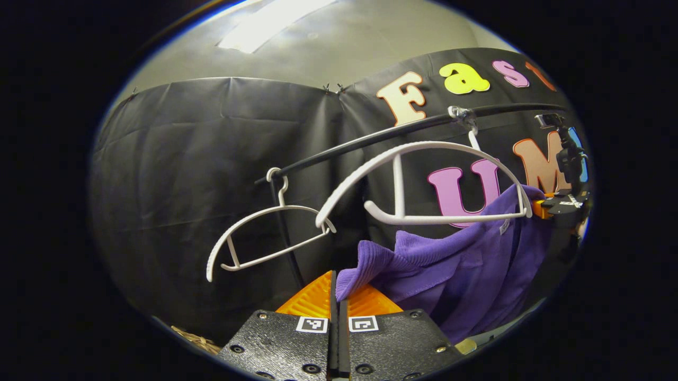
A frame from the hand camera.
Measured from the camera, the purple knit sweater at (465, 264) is one hundred twenty-five millimetres away.
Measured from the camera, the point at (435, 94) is five hundred seventy-one millimetres away.
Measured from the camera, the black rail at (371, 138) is two hundred forty-nine millimetres away.
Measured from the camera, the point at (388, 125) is seven hundred sixty-six millimetres away.
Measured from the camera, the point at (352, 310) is seventy-six millimetres away.
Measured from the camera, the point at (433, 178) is six hundred twenty-four millimetres away.
